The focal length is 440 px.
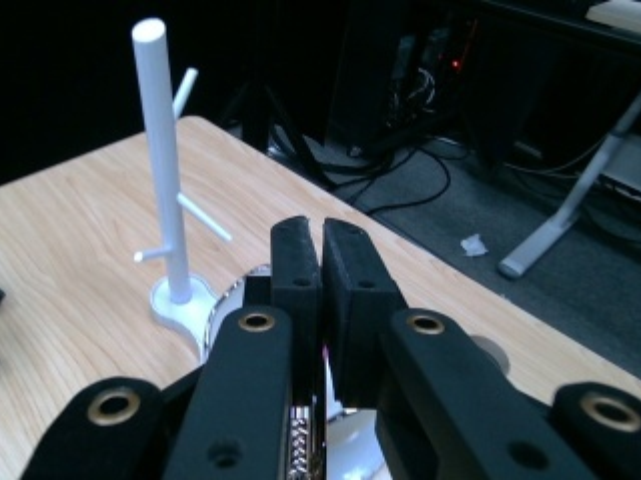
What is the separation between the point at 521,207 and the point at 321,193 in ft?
4.515

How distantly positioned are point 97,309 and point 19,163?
0.823 m

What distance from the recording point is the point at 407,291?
18.50 inches

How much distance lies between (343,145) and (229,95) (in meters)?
0.503

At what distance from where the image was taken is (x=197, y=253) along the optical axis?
1.556ft

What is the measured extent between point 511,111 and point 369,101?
1.560ft

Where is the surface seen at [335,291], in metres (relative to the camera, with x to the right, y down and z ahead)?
(0.003, 0.010, 0.088)

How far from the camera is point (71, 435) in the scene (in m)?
0.050

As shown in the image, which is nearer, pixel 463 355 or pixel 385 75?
pixel 463 355

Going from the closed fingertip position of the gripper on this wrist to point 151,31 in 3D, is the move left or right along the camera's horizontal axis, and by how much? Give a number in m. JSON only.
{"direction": "left", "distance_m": 0.098}

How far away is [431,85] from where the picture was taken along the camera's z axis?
186.5 centimetres

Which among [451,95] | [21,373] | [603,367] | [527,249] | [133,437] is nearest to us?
[133,437]

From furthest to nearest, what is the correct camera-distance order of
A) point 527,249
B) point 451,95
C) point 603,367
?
point 451,95 > point 527,249 > point 603,367

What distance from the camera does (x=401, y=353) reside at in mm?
69

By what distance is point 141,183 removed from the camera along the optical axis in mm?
552

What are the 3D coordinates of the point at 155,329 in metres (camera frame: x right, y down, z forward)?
(-0.156, 0.084, 0.397)

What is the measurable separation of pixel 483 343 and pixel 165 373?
0.976 ft

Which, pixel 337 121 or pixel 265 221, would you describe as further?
pixel 337 121

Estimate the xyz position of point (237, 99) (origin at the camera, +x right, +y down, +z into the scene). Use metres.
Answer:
(-0.301, -0.510, 1.550)

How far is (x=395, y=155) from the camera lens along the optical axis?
1898mm

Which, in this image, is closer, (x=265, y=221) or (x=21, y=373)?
(x=21, y=373)

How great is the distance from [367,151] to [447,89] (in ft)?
1.674

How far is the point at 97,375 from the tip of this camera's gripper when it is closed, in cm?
32.8

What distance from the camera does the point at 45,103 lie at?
0.978 metres

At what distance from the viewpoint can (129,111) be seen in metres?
1.189

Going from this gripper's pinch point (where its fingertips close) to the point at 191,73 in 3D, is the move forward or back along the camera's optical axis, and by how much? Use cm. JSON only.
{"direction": "forward", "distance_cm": 19.8}

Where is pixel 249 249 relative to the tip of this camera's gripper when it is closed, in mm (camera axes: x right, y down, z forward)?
(-79, 4, 374)
